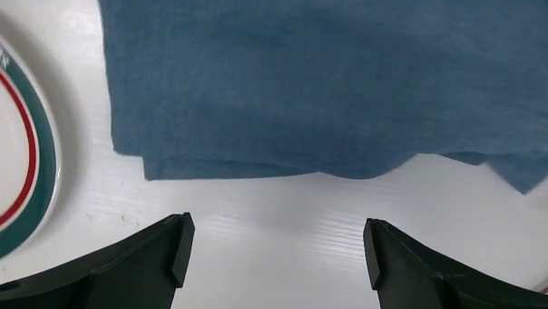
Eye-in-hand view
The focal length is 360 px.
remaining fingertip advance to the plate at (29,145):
9 centimetres
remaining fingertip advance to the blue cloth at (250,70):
14 centimetres
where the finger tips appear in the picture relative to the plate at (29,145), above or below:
below
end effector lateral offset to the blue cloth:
left by 2 centimetres
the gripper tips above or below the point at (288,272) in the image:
above
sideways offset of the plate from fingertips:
left by 18 centimetres
